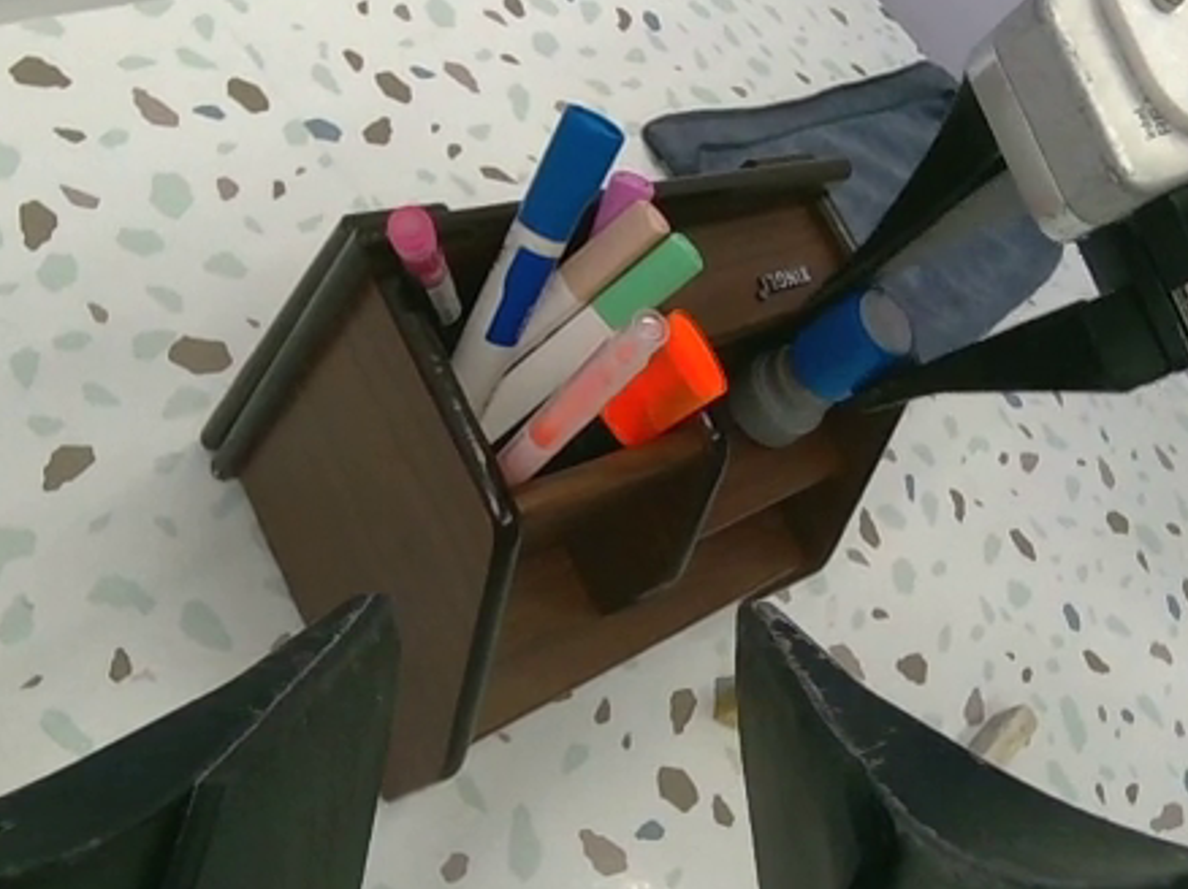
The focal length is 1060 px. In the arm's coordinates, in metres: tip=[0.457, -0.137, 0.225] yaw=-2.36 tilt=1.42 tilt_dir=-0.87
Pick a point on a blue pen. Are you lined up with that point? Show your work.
Blue pen: at (584, 147)
Spot straight below the gripper: (244, 874)
Gap right in the image ≈ 0.018 m
Gap up in the image ≈ 0.139 m
Image right, in the arm's axes = (cos(yaw), sin(yaw)) = (cos(-2.36), sin(-2.36)) = (-0.710, -0.704)
Image up, in the arm's axes = (-sin(yaw), cos(yaw)) = (0.704, -0.710)
Move = gap right * image right + gap up * image up = 0.018 * (-0.710, -0.704) + 0.139 * (0.704, -0.710) = (0.085, -0.111) m
New position = tip + move = (0.457, -0.137) + (0.085, -0.111) = (0.542, -0.248) m
Length of the move = sqrt(0.085^2 + (-0.111)^2) = 0.140 m
Lined up (within 0.02 m)? 0.140 >= 0.02, so no
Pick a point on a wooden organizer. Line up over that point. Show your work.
Wooden organizer: at (432, 535)
Spot straight below the gripper: (244, 874)
Gap right in the image ≈ 0.014 m
Gap up in the image ≈ 0.067 m
Image right, in the arm's axes = (cos(yaw), sin(yaw)) = (cos(-2.36), sin(-2.36)) = (-0.710, -0.704)
Image up, in the arm's axes = (-sin(yaw), cos(yaw)) = (0.704, -0.710)
Move = gap right * image right + gap up * image up = 0.014 * (-0.710, -0.704) + 0.067 * (0.704, -0.710) = (0.037, -0.057) m
New position = tip + move = (0.457, -0.137) + (0.037, -0.057) = (0.494, -0.194) m
Length of the move = sqrt(0.037^2 + (-0.057)^2) = 0.068 m
Already lined up (within 0.02 m)? 0.068 >= 0.02, so no
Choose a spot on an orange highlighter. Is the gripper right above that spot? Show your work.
Orange highlighter: at (679, 383)
Spot straight below the gripper: (244, 874)
Gap right in the image ≈ 0.065 m
Gap up in the image ≈ 0.106 m
Image right, in the arm's axes = (cos(yaw), sin(yaw)) = (cos(-2.36), sin(-2.36)) = (-0.710, -0.704)
Image up, in the arm's axes = (-sin(yaw), cos(yaw)) = (0.704, -0.710)
Move = gap right * image right + gap up * image up = 0.065 * (-0.710, -0.704) + 0.106 * (0.704, -0.710) = (0.028, -0.121) m
New position = tip + move = (0.457, -0.137) + (0.028, -0.121) = (0.485, -0.258) m
Length of the move = sqrt(0.028^2 + (-0.121)^2) = 0.124 m
Lined up (within 0.02 m)? 0.124 >= 0.02, so no
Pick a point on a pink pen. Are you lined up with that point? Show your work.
Pink pen: at (416, 242)
Spot straight below the gripper: (244, 874)
Gap right in the image ≈ -0.017 m (as if seen from straight overhead; perspective puts the point's pixel right of the landing spot)
Gap up in the image ≈ 0.101 m
Image right, in the arm's axes = (cos(yaw), sin(yaw)) = (cos(-2.36), sin(-2.36)) = (-0.710, -0.704)
Image up, in the arm's axes = (-sin(yaw), cos(yaw)) = (0.704, -0.710)
Move = gap right * image right + gap up * image up = -0.017 * (-0.710, -0.704) + 0.101 * (0.704, -0.710) = (0.083, -0.060) m
New position = tip + move = (0.457, -0.137) + (0.083, -0.060) = (0.540, -0.197) m
Length of the move = sqrt(0.083^2 + (-0.060)^2) = 0.102 m
Lined up (within 0.02 m)? 0.102 >= 0.02, so no
